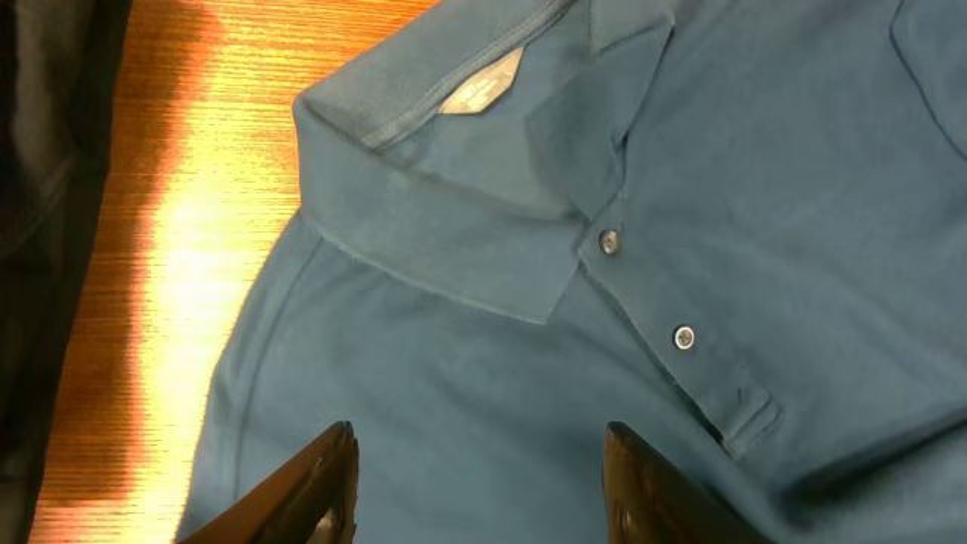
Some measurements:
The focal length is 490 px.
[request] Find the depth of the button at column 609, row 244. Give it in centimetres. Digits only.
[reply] 24.1
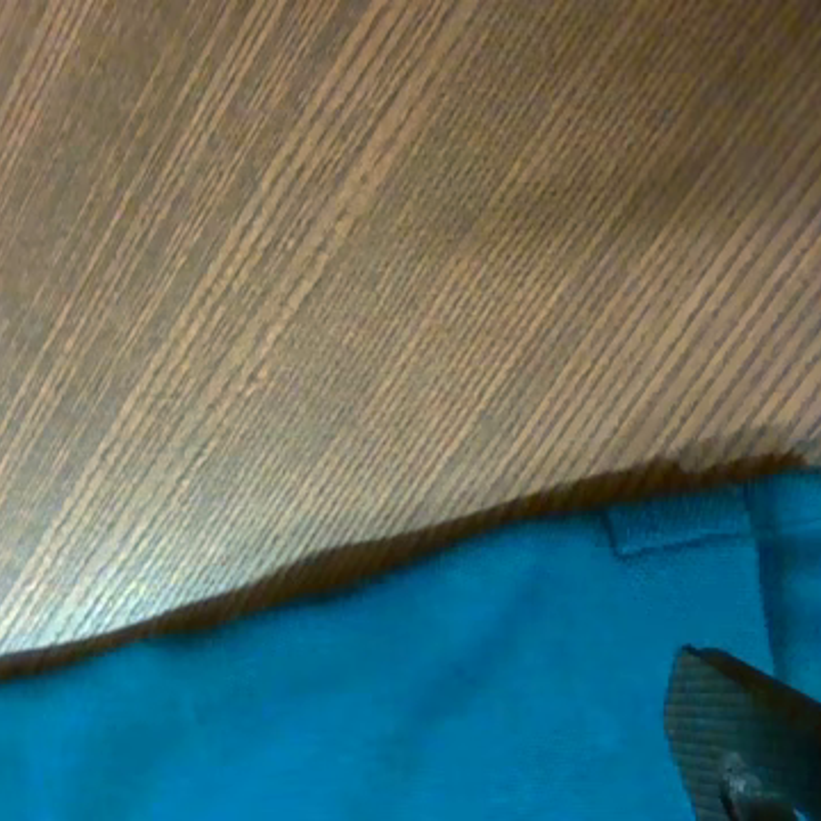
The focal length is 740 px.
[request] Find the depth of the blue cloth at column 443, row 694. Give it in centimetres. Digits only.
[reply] 17.5
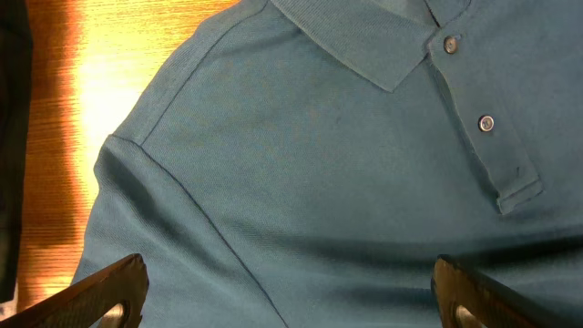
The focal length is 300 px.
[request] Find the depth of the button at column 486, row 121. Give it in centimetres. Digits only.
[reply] 19.3
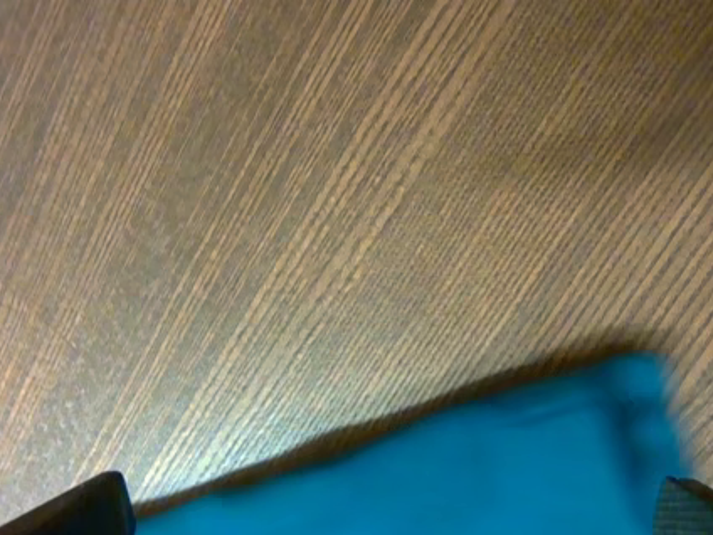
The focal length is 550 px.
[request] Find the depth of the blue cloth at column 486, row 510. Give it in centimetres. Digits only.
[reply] 17.5
